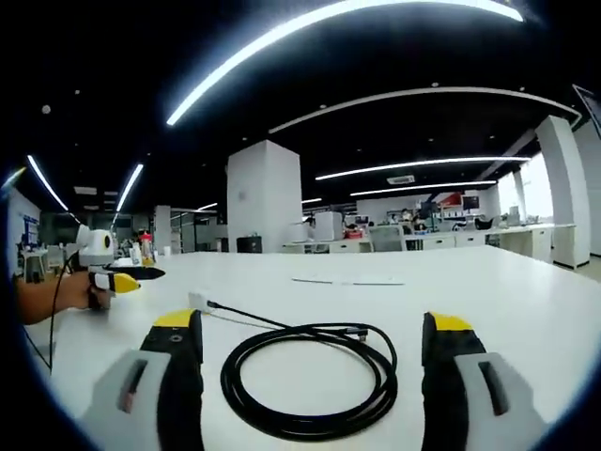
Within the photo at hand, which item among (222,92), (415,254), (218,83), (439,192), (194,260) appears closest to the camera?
(415,254)

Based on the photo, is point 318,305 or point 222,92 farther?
point 222,92

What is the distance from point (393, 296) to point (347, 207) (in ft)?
17.50

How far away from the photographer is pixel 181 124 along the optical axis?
2466 millimetres

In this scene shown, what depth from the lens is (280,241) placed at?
11.336 ft

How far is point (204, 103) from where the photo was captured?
216.9cm

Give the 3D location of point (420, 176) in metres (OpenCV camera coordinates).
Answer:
(3.166, -1.549, 5.024)

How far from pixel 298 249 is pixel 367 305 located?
3.03 metres

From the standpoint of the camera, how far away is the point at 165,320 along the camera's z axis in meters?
0.08

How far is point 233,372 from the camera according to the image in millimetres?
132

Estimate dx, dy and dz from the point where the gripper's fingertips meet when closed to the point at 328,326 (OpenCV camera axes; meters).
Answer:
(0.009, 0.063, 0.093)

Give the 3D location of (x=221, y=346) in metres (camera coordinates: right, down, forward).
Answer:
(-0.107, 0.139, 0.187)

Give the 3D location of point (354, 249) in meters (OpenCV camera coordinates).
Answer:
(0.554, 0.261, 2.517)

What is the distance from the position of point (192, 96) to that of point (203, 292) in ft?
8.50

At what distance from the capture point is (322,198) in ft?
18.99

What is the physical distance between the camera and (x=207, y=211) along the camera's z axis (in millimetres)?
5309

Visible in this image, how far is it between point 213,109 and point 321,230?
8.278 feet

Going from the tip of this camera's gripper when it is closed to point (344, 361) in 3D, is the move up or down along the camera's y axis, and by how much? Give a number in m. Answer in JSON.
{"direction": "down", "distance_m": 0.073}

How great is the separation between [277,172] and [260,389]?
367.4cm

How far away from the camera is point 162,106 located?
73.40 inches

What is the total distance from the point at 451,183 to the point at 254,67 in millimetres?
5808

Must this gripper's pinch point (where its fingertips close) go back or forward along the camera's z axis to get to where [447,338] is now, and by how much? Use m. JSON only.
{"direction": "back", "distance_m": 0.063}

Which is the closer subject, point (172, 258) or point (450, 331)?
point (450, 331)

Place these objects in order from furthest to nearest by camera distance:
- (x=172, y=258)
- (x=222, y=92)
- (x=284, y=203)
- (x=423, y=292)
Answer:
(x=284, y=203) > (x=222, y=92) > (x=172, y=258) > (x=423, y=292)

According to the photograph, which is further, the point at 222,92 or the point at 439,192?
the point at 439,192

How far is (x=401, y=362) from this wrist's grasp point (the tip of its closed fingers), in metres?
0.10

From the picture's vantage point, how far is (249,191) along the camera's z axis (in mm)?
3447
